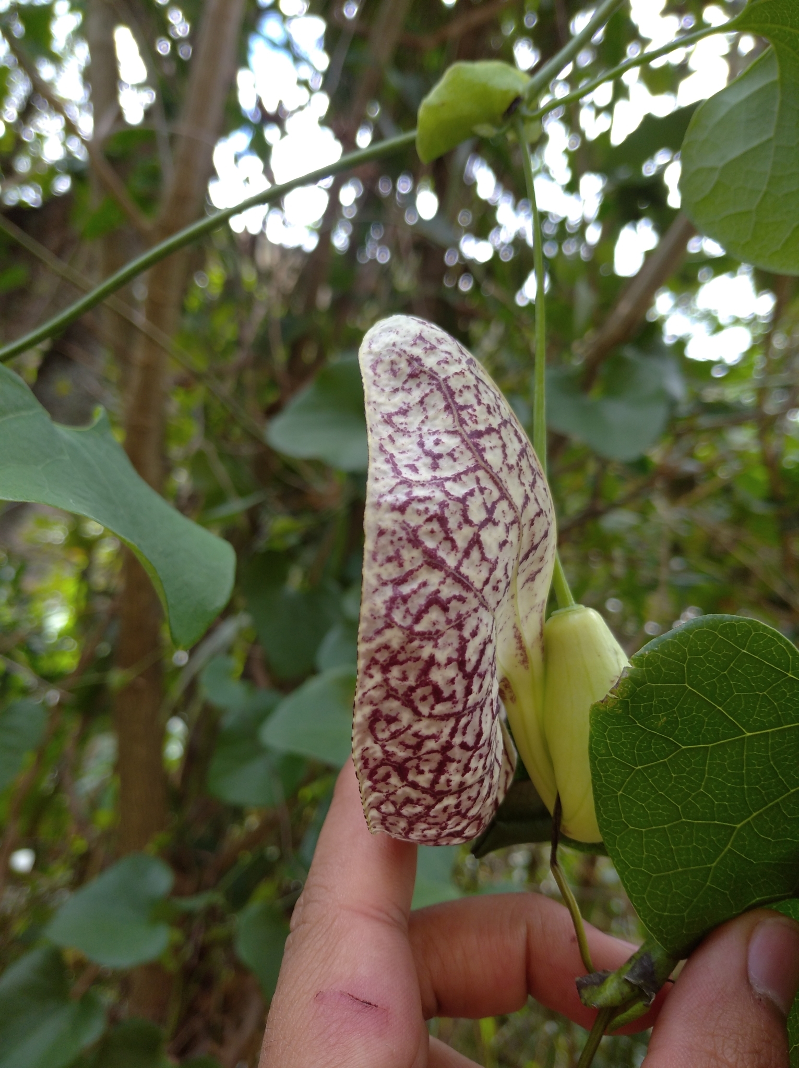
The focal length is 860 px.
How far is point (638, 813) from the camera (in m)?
0.126
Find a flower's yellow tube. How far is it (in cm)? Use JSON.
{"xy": [572, 705], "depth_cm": 13.7}
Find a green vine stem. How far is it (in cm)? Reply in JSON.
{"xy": [539, 346], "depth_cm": 14.5}
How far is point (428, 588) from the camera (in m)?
0.114
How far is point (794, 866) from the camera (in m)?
0.127
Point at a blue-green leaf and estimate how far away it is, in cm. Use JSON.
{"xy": [118, 913], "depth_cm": 32.1}
